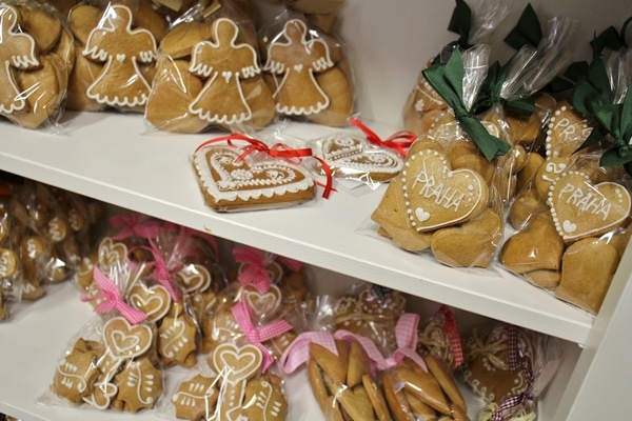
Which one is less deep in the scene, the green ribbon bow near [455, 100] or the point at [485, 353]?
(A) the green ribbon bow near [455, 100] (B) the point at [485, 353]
A
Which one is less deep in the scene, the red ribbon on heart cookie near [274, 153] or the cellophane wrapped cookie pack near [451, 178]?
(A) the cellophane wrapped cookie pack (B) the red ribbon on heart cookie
A
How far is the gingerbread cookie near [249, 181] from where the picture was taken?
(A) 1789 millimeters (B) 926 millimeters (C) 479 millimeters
B
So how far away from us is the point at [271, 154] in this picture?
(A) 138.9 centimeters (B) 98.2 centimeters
B
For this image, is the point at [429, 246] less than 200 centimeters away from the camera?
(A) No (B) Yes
B
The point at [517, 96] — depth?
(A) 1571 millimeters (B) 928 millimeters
B
